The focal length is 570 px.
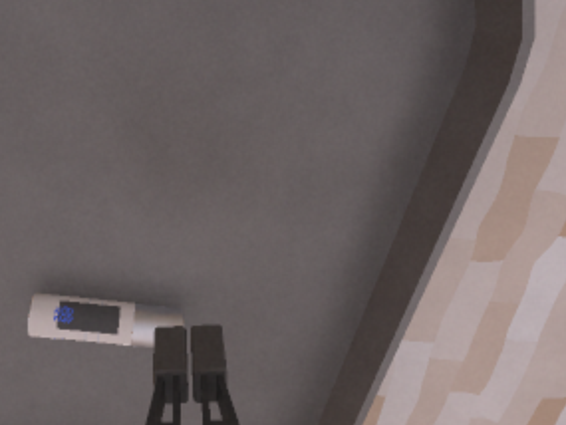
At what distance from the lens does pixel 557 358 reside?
0.239 meters

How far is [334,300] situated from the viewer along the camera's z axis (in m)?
0.203

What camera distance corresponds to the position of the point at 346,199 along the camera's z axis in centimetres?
18.7

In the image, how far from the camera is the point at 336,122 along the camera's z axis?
0.175m

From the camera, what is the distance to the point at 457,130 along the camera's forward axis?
6.81 inches

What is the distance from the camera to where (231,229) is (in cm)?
18.3

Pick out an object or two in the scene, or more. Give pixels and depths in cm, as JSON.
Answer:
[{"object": "tray", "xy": [98, 132], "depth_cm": 16.0}, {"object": "battery", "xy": [98, 320], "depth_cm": 17.3}]
